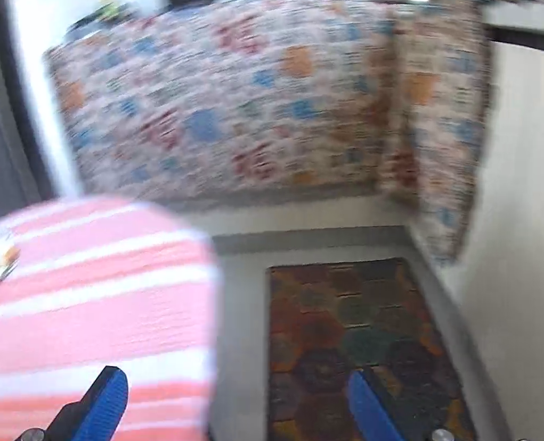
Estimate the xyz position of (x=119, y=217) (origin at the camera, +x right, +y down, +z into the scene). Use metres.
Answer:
(-0.221, -0.010, 0.444)

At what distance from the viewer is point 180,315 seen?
26.9 centimetres

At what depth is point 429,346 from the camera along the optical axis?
75.2 centimetres

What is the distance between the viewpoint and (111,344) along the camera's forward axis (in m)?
0.237

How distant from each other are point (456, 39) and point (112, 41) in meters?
0.841

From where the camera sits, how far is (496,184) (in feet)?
1.847

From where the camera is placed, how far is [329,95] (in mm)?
848

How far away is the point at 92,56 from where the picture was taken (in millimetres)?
742

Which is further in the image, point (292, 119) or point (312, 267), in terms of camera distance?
point (312, 267)

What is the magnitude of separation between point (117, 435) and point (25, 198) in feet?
3.417

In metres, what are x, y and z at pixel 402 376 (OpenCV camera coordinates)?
(0.325, 0.358, 0.681)

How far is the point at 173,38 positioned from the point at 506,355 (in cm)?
105.9

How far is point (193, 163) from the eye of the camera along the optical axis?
3.046ft

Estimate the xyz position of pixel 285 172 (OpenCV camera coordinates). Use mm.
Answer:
(40, -142, 961)

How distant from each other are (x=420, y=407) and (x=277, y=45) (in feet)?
3.086

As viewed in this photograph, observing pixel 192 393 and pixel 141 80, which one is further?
pixel 141 80

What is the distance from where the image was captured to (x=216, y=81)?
81.3 centimetres

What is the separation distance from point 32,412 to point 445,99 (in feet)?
2.827

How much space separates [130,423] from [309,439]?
1.714 feet

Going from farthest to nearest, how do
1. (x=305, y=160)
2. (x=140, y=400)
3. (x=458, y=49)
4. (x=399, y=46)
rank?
(x=305, y=160) > (x=399, y=46) > (x=458, y=49) > (x=140, y=400)

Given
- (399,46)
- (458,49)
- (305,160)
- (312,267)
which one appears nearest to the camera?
(458,49)

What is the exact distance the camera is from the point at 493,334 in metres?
0.550

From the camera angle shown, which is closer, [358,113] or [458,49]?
[458,49]
